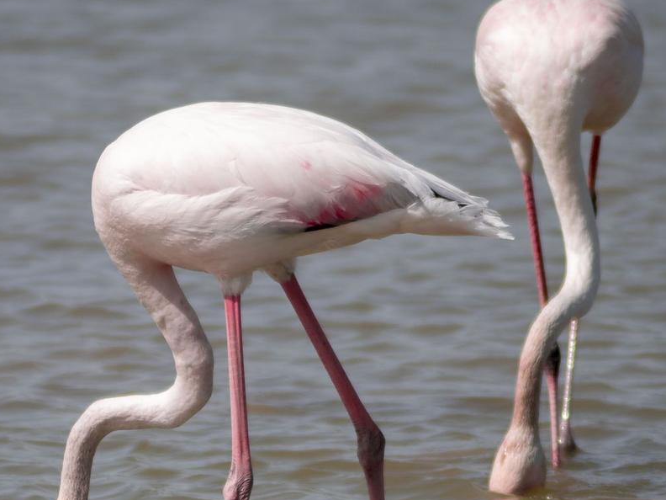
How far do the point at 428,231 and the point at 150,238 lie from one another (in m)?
0.81

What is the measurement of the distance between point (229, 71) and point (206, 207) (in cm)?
1381

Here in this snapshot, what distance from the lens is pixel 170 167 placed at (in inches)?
398

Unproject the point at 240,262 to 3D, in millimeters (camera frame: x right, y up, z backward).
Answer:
(-268, -35, -10348)

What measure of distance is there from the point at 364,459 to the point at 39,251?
693cm

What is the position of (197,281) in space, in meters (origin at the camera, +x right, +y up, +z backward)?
(-0.68, -0.16, -17.72)

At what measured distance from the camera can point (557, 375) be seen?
44.4ft

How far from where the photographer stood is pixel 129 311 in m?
16.4

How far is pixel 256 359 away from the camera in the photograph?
50.8 feet

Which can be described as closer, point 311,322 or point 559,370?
point 311,322

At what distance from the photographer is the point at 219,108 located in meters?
10.6

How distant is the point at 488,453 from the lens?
1337 cm

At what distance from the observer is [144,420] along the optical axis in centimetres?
1089

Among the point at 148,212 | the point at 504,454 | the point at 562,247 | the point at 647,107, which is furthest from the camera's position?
the point at 647,107

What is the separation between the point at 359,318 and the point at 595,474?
10.8ft

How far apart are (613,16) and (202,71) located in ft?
36.8

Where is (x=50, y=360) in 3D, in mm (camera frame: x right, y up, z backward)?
(-1194, -468, -15019)

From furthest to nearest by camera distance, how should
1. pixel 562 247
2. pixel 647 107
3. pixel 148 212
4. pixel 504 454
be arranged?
pixel 647 107 → pixel 562 247 → pixel 504 454 → pixel 148 212

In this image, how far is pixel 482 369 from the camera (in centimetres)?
1501

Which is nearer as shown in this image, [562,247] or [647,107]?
[562,247]

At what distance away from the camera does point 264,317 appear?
16620 mm

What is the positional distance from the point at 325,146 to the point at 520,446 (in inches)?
100

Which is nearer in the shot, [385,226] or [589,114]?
[385,226]
